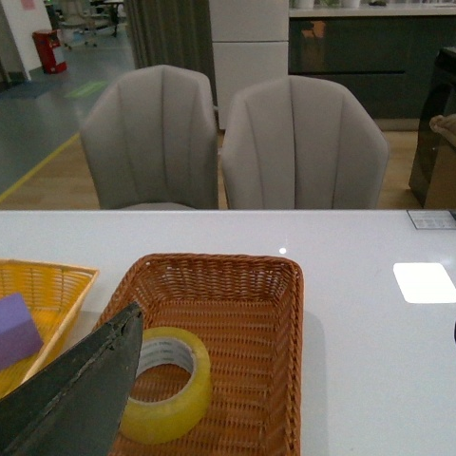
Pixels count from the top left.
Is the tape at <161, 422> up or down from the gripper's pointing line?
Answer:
Down
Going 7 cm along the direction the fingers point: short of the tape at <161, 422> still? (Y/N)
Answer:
Y
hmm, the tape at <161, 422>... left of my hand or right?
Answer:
Left
